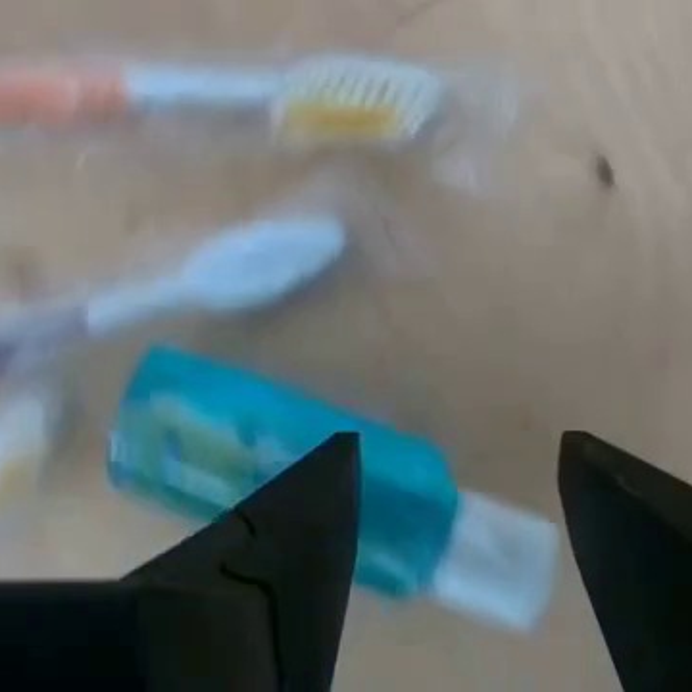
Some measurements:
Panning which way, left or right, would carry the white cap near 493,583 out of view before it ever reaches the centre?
Left

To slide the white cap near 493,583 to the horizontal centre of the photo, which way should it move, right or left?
Left

